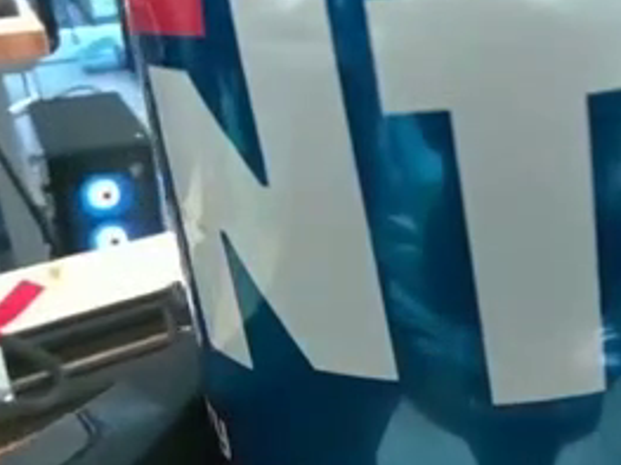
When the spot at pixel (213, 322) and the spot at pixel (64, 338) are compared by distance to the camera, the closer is the spot at pixel (213, 322).
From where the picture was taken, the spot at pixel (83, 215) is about 186.6 centimetres away.
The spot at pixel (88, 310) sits 51.3 centimetres from the camera.
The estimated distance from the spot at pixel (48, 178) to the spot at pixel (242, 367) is 184.0 centimetres.
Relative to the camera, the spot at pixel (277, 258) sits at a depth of 6.3 centimetres.
